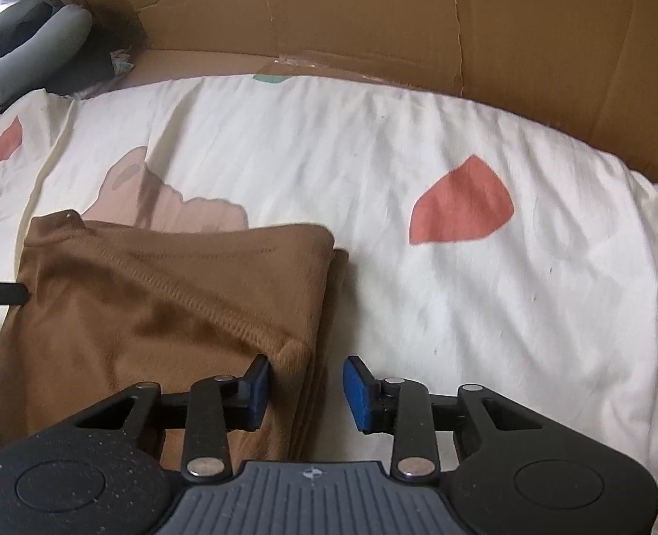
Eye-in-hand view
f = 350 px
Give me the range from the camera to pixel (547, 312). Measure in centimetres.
It's 16.0 centimetres away.
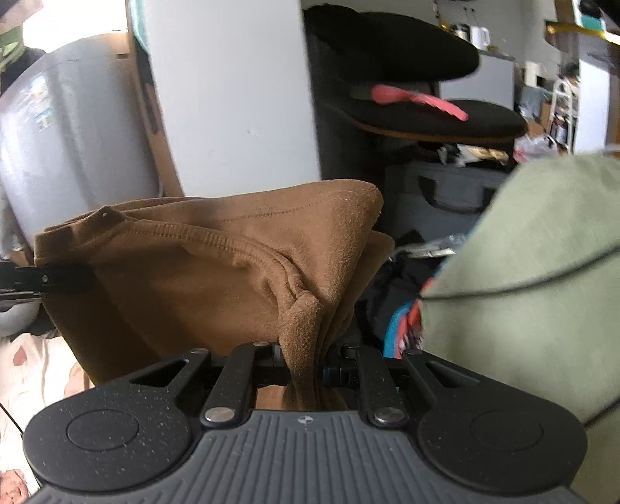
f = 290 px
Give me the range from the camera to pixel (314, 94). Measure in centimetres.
It's 35.6 centimetres away.
